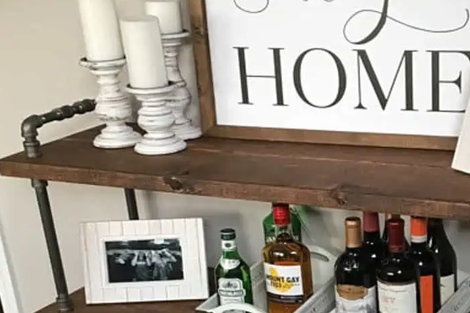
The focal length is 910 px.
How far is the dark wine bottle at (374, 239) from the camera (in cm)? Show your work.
Edge pixels: (364, 212), (378, 266)
Actual size ≈ 10.4 cm
Size in the image = √((378 - 364)² + (266 - 212)²) = 56 px
Depth = focal length × actual size / size in the image = 910 × 10.4 / 56 = 169.0 cm
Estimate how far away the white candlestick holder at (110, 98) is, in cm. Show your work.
Edge pixels: (106, 60), (119, 148)
Actual size ≈ 18.7 cm
Size in the image = √((119 - 106)² + (148 - 60)²) = 89 px
Depth = focal length × actual size / size in the image = 910 × 18.7 / 89 = 191.2 cm
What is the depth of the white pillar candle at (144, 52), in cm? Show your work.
Edge pixels: (138, 17), (150, 88)
Actual size ≈ 14.3 cm
Size in the image = √((150 - 138)² + (88 - 17)²) = 72 px
Depth = focal length × actual size / size in the image = 910 × 14.3 / 72 = 180.7 cm
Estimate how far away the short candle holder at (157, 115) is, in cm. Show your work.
Edge pixels: (154, 88), (161, 155)
Actual size ≈ 13.6 cm
Size in the image = √((161 - 154)² + (155 - 88)²) = 67 px
Depth = focal length × actual size / size in the image = 910 × 13.6 / 67 = 184.7 cm
